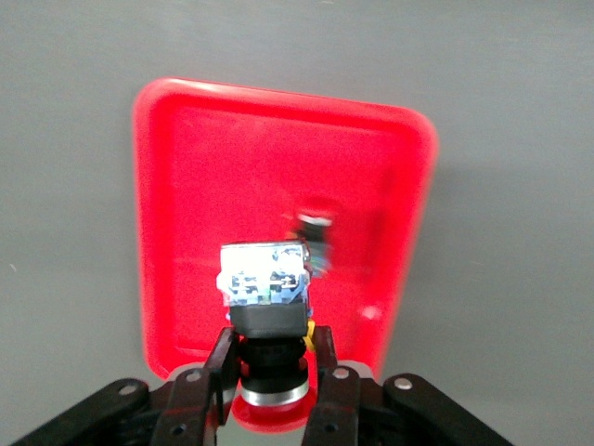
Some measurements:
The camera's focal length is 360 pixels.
Q1. between point (174, 243) and the dark button at (269, 321) which is further from camera
Format: JSON
A1. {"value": "point (174, 243)"}

Q2. Point (562, 295) — depth in centimetres? Format: JSON
A2. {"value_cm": 41.7}

Q3. Depth of point (569, 277) from the viewer in centimetres? Format: JSON
A3. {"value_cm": 40.8}

Q4. Give the depth of point (47, 302) relative to the camera. Use centimetres. Format: JSON
A4. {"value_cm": 40.4}

